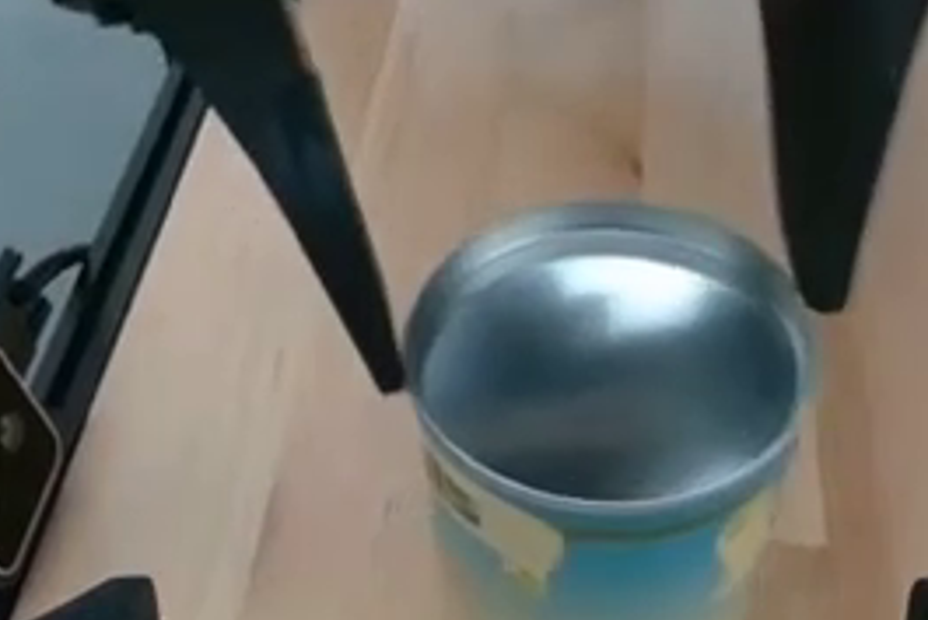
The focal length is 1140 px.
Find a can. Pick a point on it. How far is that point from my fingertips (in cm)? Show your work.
Where the fingertips would meet: pixel (551, 618), depth ≈ 10.9 cm
Can: pixel (611, 471), depth ≈ 17.3 cm
Ahead = object depth − fingertip depth = 17.3 − 10.9 = 6.4 cm
Right of the fingertips ≈ 1.5 cm
Down from the fingertips ≈ -1.1 cm
Straight-line distance = √(ahead² + right² + down²) = √(6.4² + 1.5² + (-1.1)²) = 6.7 cm
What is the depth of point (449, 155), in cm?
37.2
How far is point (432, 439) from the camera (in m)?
0.181
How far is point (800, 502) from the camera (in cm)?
28.1
